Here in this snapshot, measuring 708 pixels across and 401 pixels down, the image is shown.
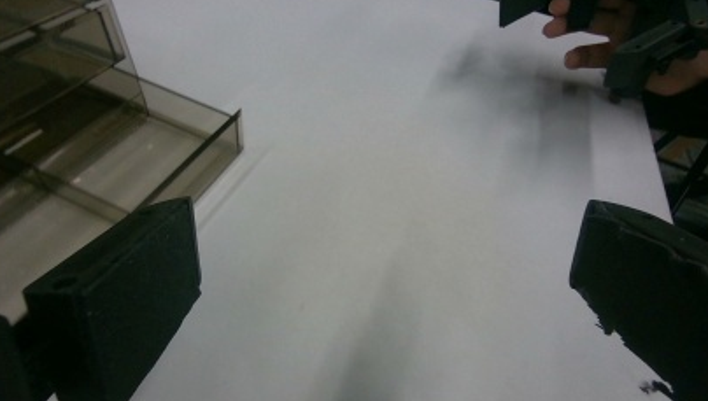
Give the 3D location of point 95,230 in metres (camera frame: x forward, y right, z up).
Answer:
(0.184, -0.127, -0.015)

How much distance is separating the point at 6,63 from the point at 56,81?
2.2cm

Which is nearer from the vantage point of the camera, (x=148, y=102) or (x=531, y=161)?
(x=148, y=102)

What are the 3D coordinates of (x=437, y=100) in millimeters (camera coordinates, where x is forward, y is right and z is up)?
(299, 65, 78)

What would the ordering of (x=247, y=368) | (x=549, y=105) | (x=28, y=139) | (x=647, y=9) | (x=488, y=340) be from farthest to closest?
(x=549, y=105)
(x=647, y=9)
(x=28, y=139)
(x=488, y=340)
(x=247, y=368)

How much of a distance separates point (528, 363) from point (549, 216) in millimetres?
98

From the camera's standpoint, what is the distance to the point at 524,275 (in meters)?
0.20

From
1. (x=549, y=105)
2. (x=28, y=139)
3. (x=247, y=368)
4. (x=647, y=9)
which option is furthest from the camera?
(x=549, y=105)

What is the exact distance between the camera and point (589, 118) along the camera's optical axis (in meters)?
0.31

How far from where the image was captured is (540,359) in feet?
0.58

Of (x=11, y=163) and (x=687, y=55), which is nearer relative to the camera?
(x=11, y=163)

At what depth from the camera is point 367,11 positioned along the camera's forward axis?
37.8cm

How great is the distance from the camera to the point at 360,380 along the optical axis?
6.27 inches

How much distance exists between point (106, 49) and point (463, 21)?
1.086ft

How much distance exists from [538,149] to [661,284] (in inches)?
9.17

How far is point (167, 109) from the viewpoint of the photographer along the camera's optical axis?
224 mm

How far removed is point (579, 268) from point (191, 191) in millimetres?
176

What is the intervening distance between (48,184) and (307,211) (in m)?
0.13

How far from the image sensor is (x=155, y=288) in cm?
6.9

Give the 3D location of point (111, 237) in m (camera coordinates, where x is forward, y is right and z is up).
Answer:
(0.068, -0.044, -0.007)

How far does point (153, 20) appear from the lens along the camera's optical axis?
314mm

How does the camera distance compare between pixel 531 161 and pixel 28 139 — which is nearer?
pixel 28 139

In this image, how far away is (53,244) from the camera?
0.580 feet
